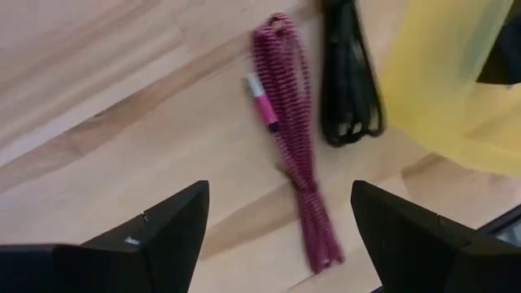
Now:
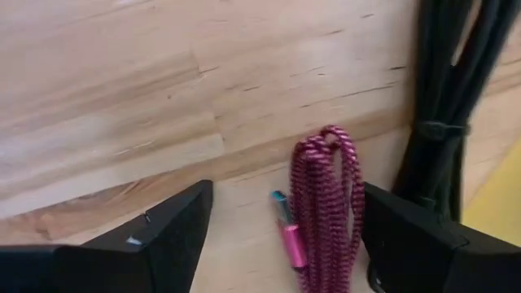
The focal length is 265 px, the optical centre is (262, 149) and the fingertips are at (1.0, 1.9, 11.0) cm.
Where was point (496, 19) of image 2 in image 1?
out of view
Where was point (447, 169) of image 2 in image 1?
[348, 22]
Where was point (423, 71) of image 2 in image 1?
out of view
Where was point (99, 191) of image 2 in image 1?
[110, 107]
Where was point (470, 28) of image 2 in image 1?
out of view
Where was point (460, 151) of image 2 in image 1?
[354, 8]
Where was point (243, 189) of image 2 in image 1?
[217, 82]
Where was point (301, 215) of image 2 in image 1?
[265, 87]
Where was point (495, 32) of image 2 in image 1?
out of view
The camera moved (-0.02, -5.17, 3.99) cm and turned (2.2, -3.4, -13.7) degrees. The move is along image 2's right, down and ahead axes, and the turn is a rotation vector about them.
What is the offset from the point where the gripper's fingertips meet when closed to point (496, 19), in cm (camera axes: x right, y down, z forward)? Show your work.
Same point in image 1: out of view, so can't triangulate
Depth by eye ≈ 9.1 cm
Right of the camera = (x - centre x) × depth / focal length = (496 - 262) × 9.1 / 265 = 8.0 cm
Down from the camera = (y - centre y) × depth / focal length = (19 - 149) × 9.1 / 265 = -4.5 cm
From the fingertips = (right, down, depth) - fingertips = (8.0, -4.5, 9.1) - (1.0, 1.9, 11.0) = (7.0, -6.4, -1.9) cm
If I closed now, would that point be between the fingertips? no
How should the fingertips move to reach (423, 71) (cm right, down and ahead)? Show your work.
Same point in image 1: out of view, so can't triangulate
Depth by eye ≈ 9.8 cm
Right of the camera = (x - centre x) × depth / focal length = (423 - 262) × 9.8 / 265 = 6.0 cm
Down from the camera = (y - centre y) × depth / focal length = (71 - 149) × 9.8 / 265 = -2.9 cm
From the fingertips = (right, down, depth) - fingertips = (6.0, -2.9, 9.8) - (1.0, 1.9, 11.0) = (5.0, -4.8, -1.2) cm
If I closed now, would that point be between the fingertips? no
